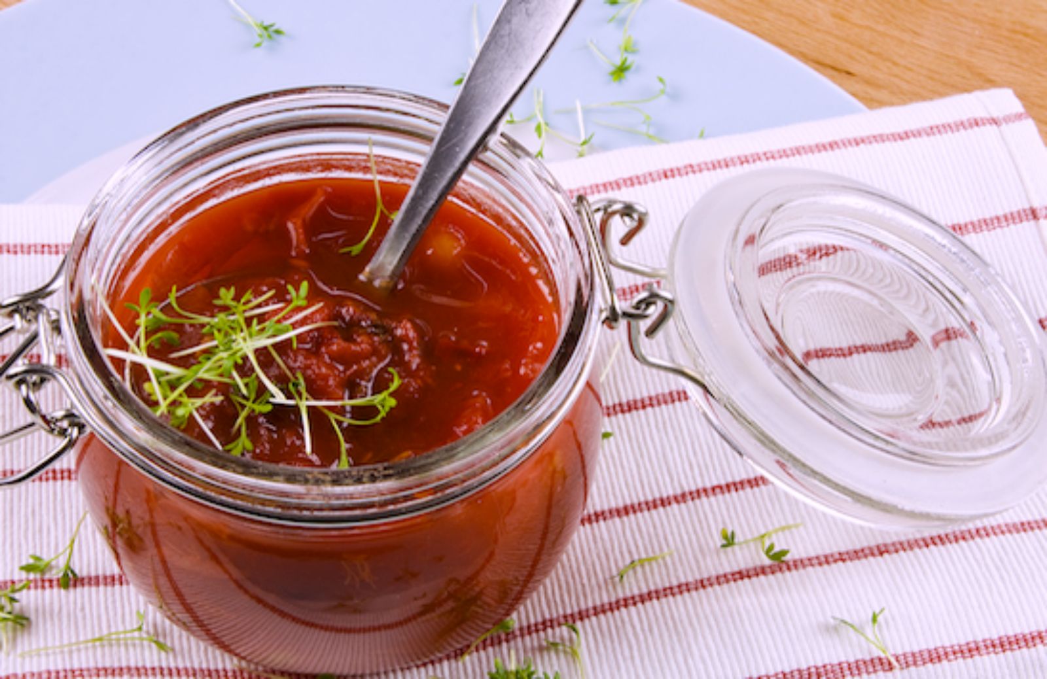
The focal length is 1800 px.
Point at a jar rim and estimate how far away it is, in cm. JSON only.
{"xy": [320, 483], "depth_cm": 29.3}
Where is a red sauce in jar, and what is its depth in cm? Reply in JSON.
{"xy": [359, 329], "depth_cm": 32.7}
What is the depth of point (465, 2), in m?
0.455
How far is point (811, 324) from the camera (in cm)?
40.4
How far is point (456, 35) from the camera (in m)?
0.450
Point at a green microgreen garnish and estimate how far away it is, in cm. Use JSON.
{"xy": [235, 363], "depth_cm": 32.0}
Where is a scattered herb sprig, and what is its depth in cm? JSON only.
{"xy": [109, 638], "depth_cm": 35.9}
